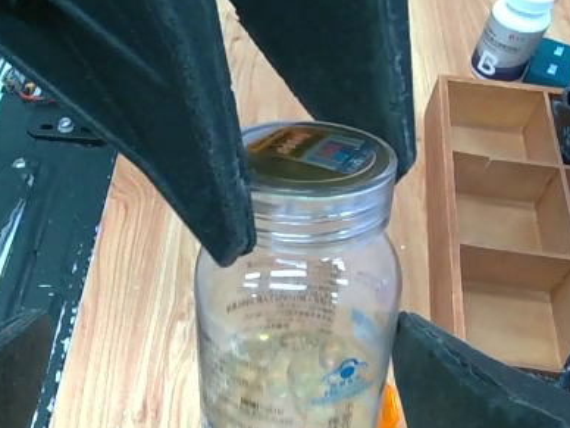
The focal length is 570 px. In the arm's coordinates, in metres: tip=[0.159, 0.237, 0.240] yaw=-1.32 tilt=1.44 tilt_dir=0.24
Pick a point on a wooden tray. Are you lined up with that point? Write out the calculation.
Wooden tray: at (528, 230)
Where the gripper would land if lowered vertically: (219, 327)
Error right in the image: about 0.242 m
Error up in the image: about 0.193 m
Image right, in the arm's axes = (cos(yaw), sin(yaw)) = (cos(-1.32), sin(-1.32)) = (0.248, -0.969)
Image up, in the arm's axes = (-sin(yaw), cos(yaw)) = (0.969, 0.248)
Move = error right * image right + error up * image up = 0.242 * (0.248, -0.969) + 0.193 * (0.969, 0.248) = (0.247, -0.187) m
New position = tip + move = (0.159, 0.237) + (0.247, -0.187) = (0.406, 0.050) m
Distance to move = sqrt(0.247^2 + (-0.187)^2) = 0.310 m
Lined up (within 0.02 m)? 0.310 >= 0.02, so no
